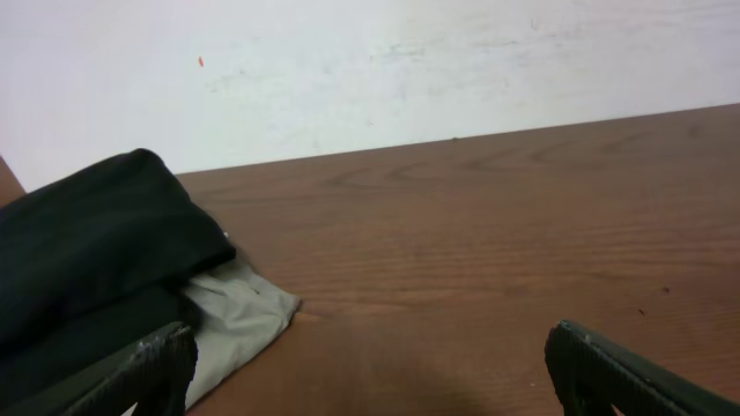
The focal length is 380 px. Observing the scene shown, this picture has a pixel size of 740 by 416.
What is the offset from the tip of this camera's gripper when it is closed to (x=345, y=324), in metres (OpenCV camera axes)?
(-0.022, 0.062, 0.216)

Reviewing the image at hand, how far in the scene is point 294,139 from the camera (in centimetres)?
59.4

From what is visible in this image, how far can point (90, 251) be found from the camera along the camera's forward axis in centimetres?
24.1

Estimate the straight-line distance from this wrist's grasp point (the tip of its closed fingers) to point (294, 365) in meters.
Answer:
0.21

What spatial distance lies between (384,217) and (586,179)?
25.7cm

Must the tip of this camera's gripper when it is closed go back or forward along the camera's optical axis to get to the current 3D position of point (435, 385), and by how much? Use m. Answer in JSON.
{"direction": "forward", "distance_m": 0.162}

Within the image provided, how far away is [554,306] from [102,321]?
1.065 feet

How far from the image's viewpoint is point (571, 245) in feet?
1.19

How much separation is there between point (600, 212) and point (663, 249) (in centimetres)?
7.2

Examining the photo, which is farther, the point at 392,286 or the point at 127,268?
the point at 392,286

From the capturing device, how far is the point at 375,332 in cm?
30.1

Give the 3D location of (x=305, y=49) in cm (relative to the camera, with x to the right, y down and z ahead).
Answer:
(-9.5, -22.5, 52.8)

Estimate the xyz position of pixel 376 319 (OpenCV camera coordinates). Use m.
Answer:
(0.003, 0.092, 0.312)

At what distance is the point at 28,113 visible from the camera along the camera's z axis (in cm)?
55.1

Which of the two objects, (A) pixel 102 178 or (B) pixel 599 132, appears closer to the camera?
(A) pixel 102 178

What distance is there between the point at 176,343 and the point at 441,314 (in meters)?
0.25

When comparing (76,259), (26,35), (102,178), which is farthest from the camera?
(26,35)

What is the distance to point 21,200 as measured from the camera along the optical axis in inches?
11.92

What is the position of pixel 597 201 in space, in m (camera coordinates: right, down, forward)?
(0.253, -0.008, 0.422)

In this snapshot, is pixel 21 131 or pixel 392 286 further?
pixel 21 131

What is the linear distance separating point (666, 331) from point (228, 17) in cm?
58.5

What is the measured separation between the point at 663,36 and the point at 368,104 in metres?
0.45

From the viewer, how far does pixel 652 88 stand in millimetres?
594

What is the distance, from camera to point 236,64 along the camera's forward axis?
532 millimetres

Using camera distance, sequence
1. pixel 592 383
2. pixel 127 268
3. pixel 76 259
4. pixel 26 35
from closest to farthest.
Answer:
pixel 592 383 < pixel 76 259 < pixel 127 268 < pixel 26 35

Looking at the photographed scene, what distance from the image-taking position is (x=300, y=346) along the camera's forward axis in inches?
11.71

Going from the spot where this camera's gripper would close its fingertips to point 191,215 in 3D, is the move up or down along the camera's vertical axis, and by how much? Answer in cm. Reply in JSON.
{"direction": "up", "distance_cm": 2.8}
